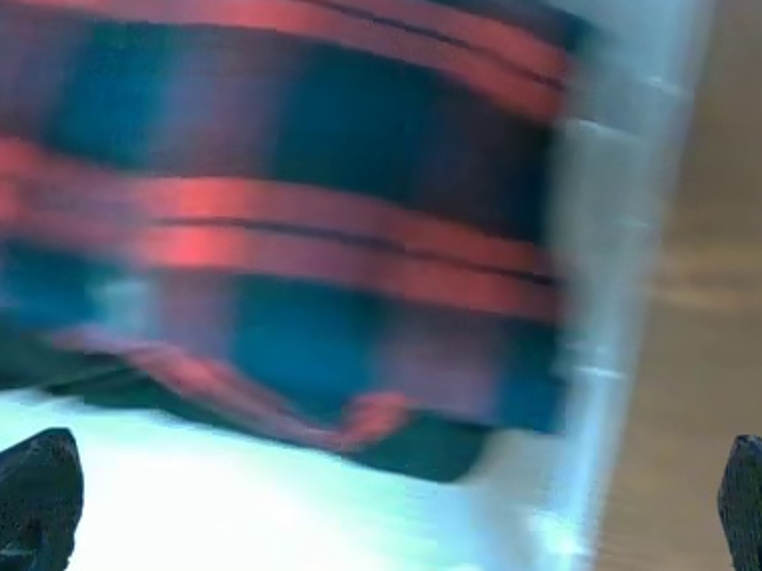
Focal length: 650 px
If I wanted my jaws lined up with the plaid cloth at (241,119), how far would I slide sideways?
5.2 cm to the left
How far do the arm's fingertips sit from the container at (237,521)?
28.4 cm
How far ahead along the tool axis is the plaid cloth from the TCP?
13.8 cm
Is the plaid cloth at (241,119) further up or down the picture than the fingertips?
Up
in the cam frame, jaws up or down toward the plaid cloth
Up
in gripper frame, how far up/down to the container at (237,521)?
20.3 cm down
